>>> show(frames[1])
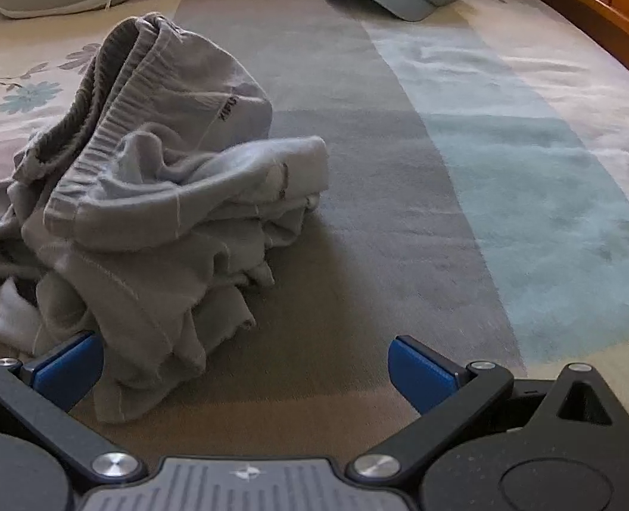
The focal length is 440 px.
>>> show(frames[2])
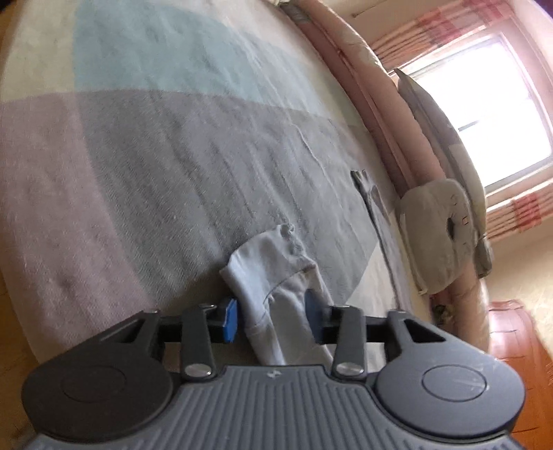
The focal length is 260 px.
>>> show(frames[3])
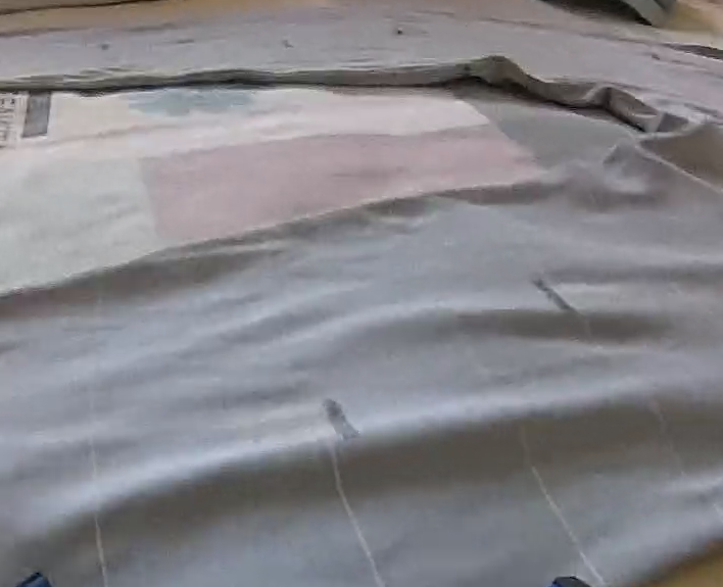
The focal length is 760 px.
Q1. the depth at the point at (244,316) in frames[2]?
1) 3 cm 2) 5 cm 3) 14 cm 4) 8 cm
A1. 3) 14 cm

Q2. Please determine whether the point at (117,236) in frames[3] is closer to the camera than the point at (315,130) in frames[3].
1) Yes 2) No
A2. 1) Yes

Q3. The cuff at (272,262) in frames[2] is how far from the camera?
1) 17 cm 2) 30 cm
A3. 1) 17 cm

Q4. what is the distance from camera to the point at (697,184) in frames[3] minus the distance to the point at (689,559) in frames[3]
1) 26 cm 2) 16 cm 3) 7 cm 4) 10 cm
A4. 2) 16 cm

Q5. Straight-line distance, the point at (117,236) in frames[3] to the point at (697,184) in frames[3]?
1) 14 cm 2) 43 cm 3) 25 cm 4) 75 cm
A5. 3) 25 cm

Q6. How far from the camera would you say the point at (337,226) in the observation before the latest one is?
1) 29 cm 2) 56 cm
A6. 1) 29 cm

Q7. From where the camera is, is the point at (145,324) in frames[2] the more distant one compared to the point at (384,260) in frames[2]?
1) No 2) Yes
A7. 1) No

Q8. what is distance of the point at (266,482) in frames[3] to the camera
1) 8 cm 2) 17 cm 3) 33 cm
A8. 2) 17 cm

